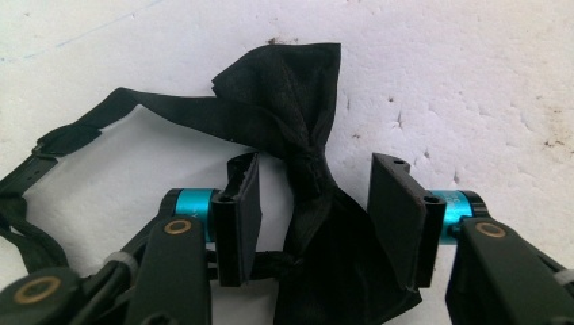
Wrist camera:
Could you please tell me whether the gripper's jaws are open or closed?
They are open.
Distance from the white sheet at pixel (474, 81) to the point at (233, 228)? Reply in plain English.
I'd say 11.0 cm.
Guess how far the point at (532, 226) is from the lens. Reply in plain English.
Maybe 10.8 cm.
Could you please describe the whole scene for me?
A black bow tie with an adjustable neck strap lies on a white surface that has small dents and dark specks. The two black jaws of a gripper, with bright blue cylindrical parts behind them, are on either side of the bow.
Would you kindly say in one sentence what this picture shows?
The picture shows a gripper's two jaws positioned around a black bow tie lying on a marked white surface.
